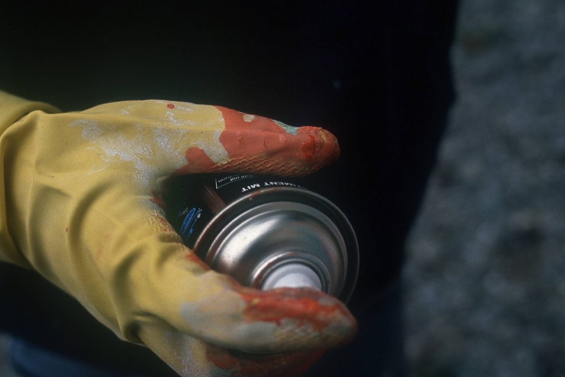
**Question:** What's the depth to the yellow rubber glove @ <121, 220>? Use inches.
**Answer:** 12.1 inches

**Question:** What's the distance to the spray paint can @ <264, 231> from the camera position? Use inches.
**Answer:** 11.8 inches

